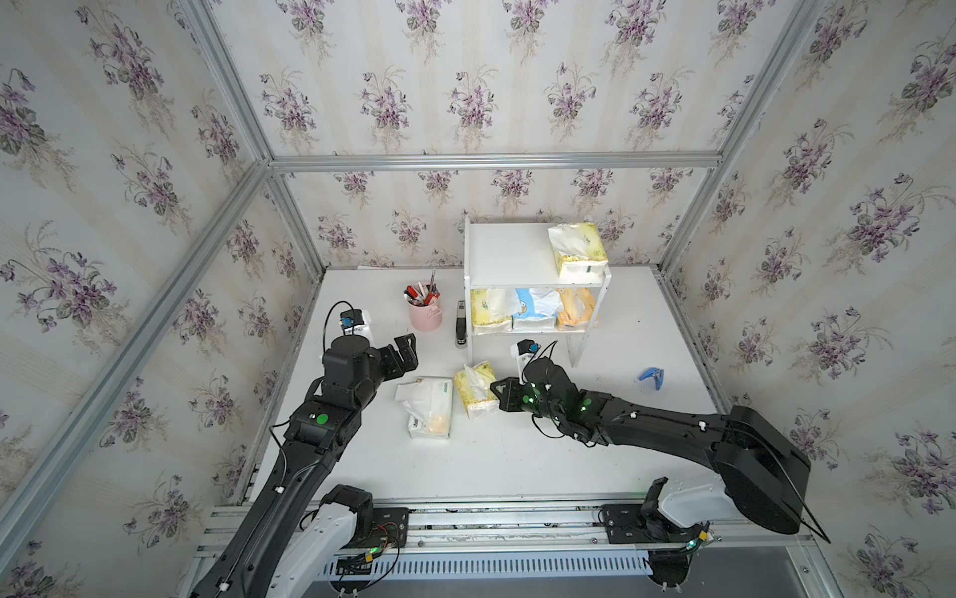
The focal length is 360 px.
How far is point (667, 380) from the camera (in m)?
0.965
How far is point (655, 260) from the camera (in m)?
1.268
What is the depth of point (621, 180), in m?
1.045
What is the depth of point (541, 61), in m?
0.818
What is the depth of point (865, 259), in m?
0.648
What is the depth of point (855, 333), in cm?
66.5
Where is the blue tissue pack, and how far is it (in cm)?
(528, 318), 83.7 cm
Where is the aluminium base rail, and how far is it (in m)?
(462, 539), 0.734 m
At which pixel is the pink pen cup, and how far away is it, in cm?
(424, 318), 100.9 cm
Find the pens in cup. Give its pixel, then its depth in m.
(420, 295), 1.023 m
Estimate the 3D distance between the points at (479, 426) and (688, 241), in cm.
86.6
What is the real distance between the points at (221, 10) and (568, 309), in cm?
94.8
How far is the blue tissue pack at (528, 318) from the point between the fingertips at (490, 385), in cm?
17.6
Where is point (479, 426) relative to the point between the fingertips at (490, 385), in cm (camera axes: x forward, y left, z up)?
5.4, 2.4, -11.1
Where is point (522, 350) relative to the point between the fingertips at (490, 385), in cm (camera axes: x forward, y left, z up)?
-6.4, -6.5, 9.0
